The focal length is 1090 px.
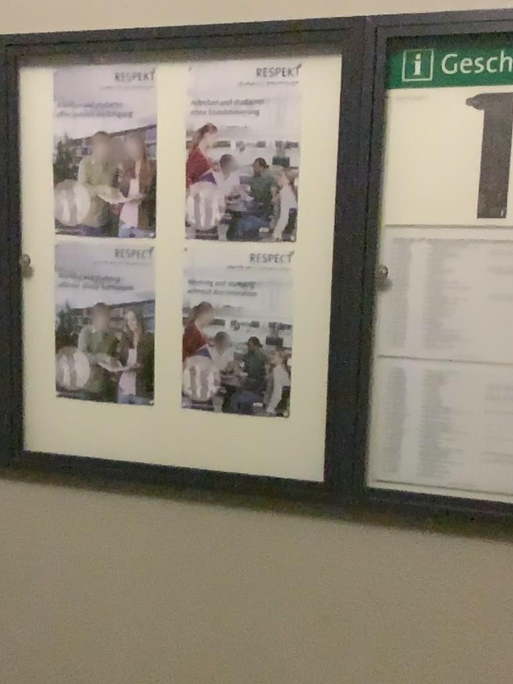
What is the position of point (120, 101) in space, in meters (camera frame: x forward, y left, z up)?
(2.80, 0.34, 0.60)

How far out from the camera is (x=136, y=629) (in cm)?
292

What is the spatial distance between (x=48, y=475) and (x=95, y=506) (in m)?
0.15

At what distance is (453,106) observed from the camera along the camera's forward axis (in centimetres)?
251

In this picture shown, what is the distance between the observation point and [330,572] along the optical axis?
2709 millimetres

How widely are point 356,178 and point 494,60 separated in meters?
0.39

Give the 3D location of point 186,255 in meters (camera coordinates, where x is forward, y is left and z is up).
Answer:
(2.77, 0.17, 0.22)

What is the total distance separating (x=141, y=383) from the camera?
2850 millimetres

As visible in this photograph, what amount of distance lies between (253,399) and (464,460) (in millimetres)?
542

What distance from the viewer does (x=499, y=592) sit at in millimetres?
2562

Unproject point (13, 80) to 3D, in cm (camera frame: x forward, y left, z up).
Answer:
(287, 63, 67)

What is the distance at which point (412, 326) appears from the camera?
2580 mm

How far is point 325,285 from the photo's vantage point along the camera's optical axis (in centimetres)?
265

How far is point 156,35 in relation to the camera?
273 cm

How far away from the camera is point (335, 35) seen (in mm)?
2549
